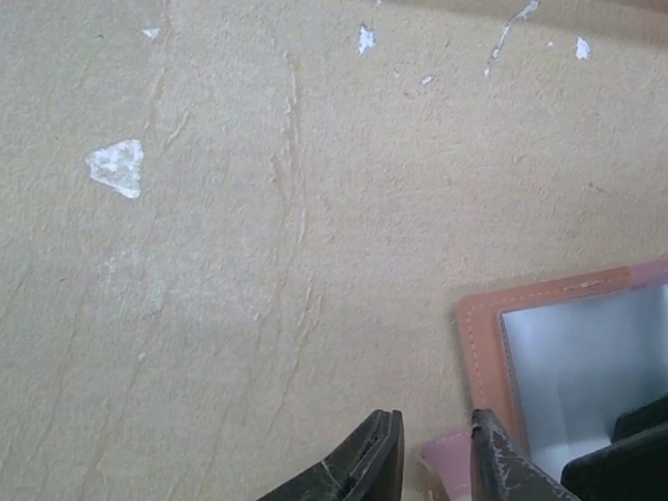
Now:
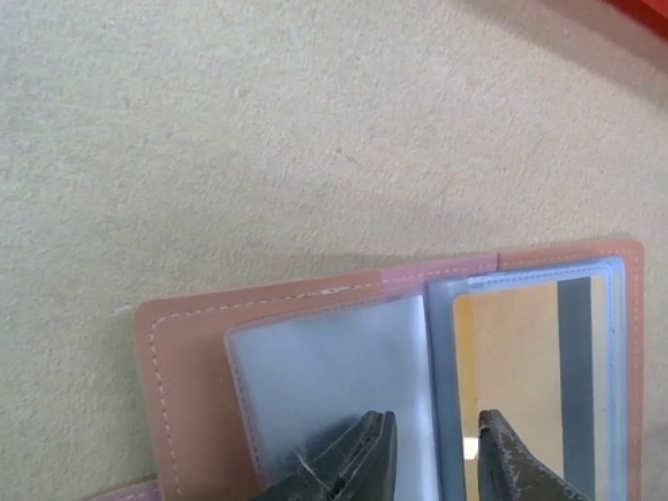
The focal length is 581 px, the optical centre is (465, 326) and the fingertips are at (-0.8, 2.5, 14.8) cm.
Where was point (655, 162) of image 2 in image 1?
out of view
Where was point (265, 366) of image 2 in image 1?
[531, 339]
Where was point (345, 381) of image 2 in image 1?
[597, 350]
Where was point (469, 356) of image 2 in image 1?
out of view
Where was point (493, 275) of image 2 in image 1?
out of view
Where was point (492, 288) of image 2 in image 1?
out of view
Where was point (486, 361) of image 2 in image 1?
out of view
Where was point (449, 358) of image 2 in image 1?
out of view
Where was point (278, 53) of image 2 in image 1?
[540, 125]
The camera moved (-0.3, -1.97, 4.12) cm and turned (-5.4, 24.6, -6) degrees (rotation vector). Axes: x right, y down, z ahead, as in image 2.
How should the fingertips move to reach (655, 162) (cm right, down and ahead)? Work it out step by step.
Match in image 1: out of view, so can't triangulate
Depth by eye: about 20.9 cm
Right of the camera = (x - centre x) * depth / focal length = (655 - 465) * 20.9 / 581 = 6.8 cm
Down from the camera = (y - centre y) * depth / focal length = (162 - 326) * 20.9 / 581 = -5.9 cm
From the fingertips = (right, down, depth) - fingertips = (6.8, -5.9, 20.9) - (-0.8, 2.5, 14.8) = (7.6, -8.4, 6.1) cm
Between the fingers? no
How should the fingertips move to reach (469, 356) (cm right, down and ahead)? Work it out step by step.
Match in image 1: out of view, so can't triangulate
Depth by eye: about 16.3 cm
Right of the camera = (x - centre x) * depth / focal length = (469 - 465) * 16.3 / 581 = 0.1 cm
Down from the camera = (y - centre y) * depth / focal length = (356 - 326) * 16.3 / 581 = 0.8 cm
From the fingertips = (right, down, depth) - fingertips = (0.1, 0.8, 16.3) - (-0.8, 2.5, 14.8) = (0.9, -1.7, 1.5) cm
Between the fingers? no
